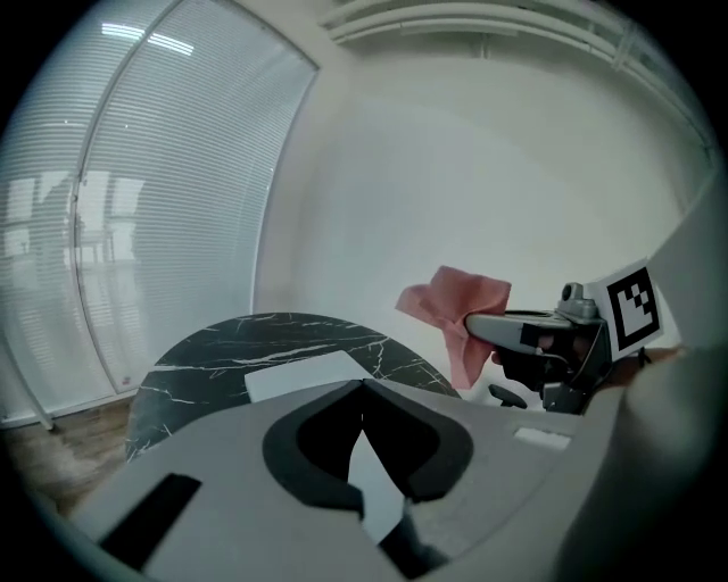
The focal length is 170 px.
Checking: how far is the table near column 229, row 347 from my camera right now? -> Close to 38 cm.
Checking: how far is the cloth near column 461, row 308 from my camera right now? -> Close to 17 cm.
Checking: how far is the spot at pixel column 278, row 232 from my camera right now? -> Close to 112 cm.
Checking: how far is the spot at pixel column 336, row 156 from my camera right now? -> Close to 104 cm.
